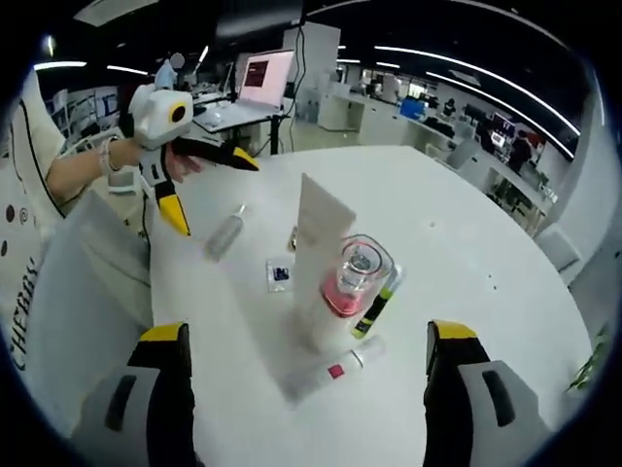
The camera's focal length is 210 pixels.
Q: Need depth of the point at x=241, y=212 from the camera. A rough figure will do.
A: The point at x=241, y=212 has a depth from the camera of 42 cm.
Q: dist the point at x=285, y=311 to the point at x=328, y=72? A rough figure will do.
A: Going straight from the point at x=285, y=311 to the point at x=328, y=72 covers 458 cm.
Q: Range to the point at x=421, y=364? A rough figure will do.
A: The range from the camera to the point at x=421, y=364 is 21 cm.
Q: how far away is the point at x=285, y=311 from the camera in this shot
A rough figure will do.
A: The camera depth at the point at x=285, y=311 is 27 cm.
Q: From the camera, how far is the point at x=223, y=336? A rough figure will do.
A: The z-distance from the camera to the point at x=223, y=336 is 23 cm.
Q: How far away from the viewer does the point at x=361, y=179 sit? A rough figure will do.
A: Judging by eye, the point at x=361, y=179 is 58 cm from the camera.
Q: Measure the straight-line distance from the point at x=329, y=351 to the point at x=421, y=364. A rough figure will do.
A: As the crow flies, the point at x=329, y=351 to the point at x=421, y=364 is 14 cm.
